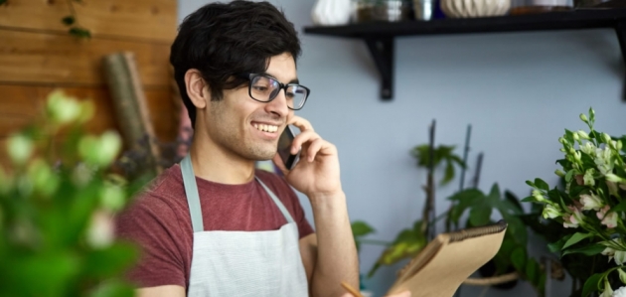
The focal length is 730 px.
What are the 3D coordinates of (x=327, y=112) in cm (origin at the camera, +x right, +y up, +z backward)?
(5, 12, -239)

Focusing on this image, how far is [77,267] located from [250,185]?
3.90 ft

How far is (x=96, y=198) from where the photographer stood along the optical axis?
1.37 feet

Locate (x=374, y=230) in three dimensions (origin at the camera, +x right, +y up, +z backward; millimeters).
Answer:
(181, -245, -2176)

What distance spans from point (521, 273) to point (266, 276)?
2.02 ft

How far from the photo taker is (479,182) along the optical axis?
6.75ft

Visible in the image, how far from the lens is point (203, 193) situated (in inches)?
59.1

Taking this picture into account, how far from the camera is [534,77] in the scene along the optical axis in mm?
1934

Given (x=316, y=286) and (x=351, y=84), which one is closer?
(x=316, y=286)

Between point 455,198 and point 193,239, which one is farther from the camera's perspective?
point 455,198

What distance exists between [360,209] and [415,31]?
0.65 metres

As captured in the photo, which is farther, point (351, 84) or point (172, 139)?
point (172, 139)

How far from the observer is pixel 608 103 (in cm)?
181

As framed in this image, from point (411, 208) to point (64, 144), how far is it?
71.5 inches

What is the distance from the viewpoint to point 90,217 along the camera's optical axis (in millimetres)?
416

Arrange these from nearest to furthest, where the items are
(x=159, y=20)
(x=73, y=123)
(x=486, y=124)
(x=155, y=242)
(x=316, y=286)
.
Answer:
(x=73, y=123), (x=155, y=242), (x=316, y=286), (x=486, y=124), (x=159, y=20)

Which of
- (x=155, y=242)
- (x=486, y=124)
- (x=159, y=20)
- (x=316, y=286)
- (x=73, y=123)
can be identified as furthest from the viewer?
(x=159, y=20)

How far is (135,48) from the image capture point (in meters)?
2.56

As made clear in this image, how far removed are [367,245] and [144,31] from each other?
3.59ft

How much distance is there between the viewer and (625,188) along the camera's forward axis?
1.16 metres

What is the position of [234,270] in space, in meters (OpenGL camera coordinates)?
(-0.16, -0.24, -1.46)

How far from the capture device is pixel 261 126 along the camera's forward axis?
1.52 m

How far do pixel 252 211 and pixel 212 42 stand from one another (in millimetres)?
370
